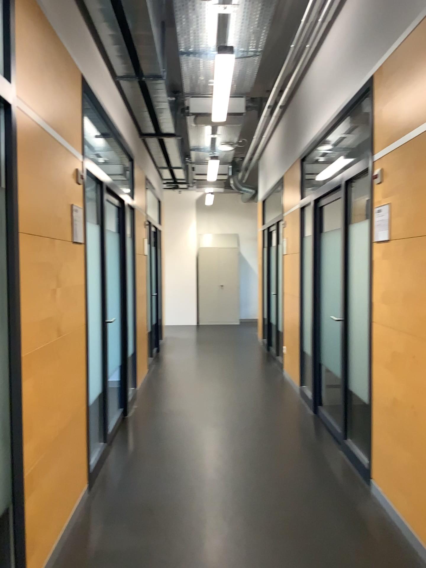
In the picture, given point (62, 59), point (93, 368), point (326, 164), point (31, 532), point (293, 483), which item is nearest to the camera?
point (31, 532)

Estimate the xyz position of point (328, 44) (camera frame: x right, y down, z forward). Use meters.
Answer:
(0.93, -1.93, 3.83)

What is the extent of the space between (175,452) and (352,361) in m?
1.49

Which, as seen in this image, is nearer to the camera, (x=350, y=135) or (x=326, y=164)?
(x=350, y=135)

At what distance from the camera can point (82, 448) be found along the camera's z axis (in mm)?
2826

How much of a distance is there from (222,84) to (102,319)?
101 inches

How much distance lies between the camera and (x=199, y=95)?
4941mm

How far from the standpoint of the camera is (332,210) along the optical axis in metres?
3.80

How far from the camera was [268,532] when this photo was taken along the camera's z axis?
2.54 m

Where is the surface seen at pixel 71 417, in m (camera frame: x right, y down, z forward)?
(-0.80, 0.75, 2.63)

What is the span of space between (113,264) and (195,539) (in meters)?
2.32

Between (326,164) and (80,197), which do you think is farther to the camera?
(326,164)

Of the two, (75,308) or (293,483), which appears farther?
(293,483)

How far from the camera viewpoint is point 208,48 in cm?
364

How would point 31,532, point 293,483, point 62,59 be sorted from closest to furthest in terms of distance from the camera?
point 31,532
point 62,59
point 293,483

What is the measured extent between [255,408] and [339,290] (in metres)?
1.64

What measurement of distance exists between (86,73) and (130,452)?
2.73 meters

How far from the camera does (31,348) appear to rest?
2.02m

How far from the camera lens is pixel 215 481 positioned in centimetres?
312

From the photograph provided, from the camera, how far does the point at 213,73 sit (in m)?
4.36

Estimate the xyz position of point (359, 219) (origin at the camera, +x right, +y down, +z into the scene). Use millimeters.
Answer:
(985, -424, 3201)

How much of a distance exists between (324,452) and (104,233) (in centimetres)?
241

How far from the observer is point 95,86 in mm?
3275
